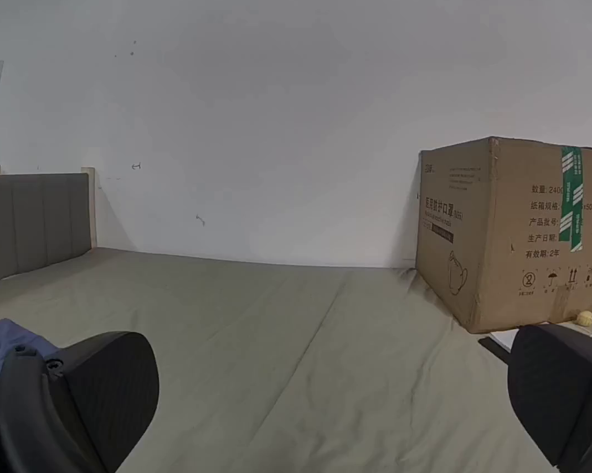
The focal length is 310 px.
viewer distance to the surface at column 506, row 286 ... 2.2 ft.
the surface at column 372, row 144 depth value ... 4.0 ft.
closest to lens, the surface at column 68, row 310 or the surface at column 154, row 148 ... The surface at column 68, row 310.
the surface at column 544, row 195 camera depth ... 2.0 ft.
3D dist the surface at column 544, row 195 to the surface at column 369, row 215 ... 2.4 ft.
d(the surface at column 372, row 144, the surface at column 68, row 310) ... 4.0 ft.
